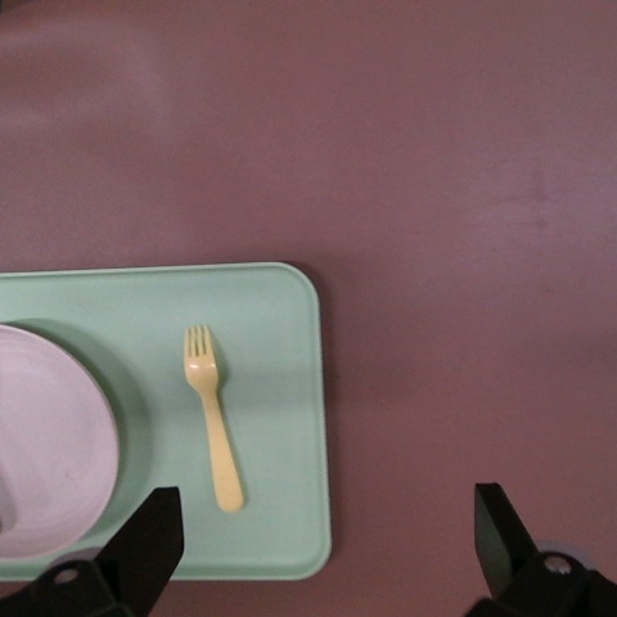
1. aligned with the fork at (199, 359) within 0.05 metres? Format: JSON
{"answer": false}
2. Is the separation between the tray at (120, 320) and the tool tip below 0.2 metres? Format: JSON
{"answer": false}
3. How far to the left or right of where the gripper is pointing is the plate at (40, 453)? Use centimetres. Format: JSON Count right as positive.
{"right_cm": -25.7}
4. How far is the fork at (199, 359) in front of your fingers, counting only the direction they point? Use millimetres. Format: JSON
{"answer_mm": 234}
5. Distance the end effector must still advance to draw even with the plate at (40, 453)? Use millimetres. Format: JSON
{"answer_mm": 245}
